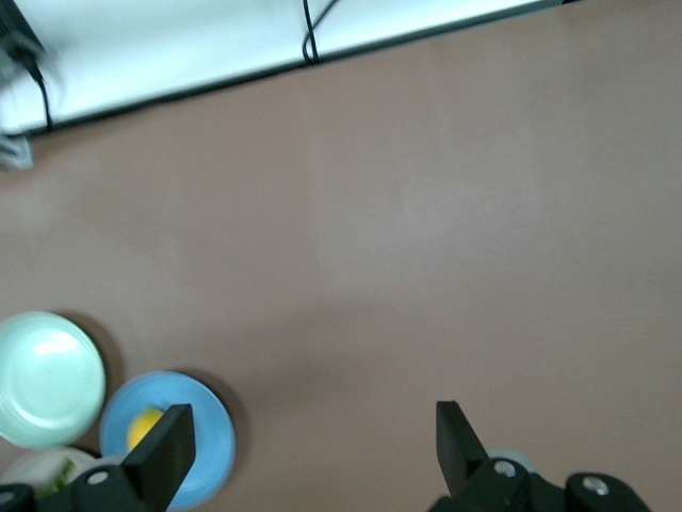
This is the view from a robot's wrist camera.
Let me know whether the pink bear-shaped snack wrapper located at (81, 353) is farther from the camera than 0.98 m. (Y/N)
pink bear-shaped snack wrapper not visible
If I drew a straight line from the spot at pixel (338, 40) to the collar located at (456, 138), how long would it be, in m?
no collar visible
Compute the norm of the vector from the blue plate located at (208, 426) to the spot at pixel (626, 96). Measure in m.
roughly 0.784 m
